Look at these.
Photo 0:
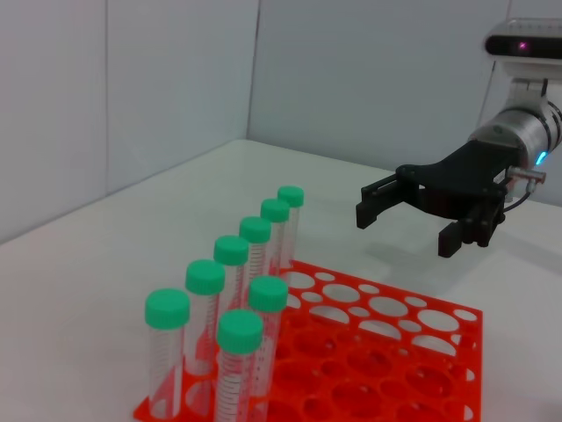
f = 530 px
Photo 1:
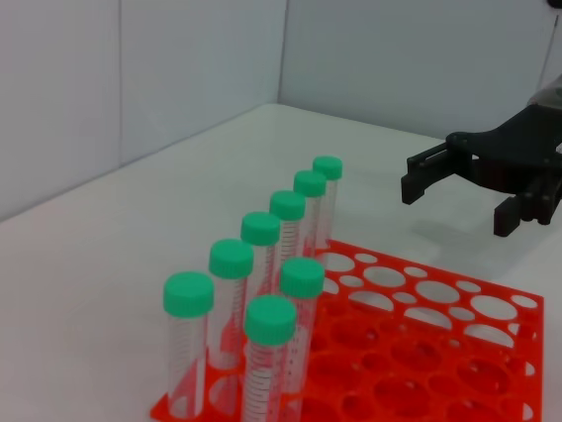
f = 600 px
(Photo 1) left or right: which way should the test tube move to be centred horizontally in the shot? right
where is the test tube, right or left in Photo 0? left
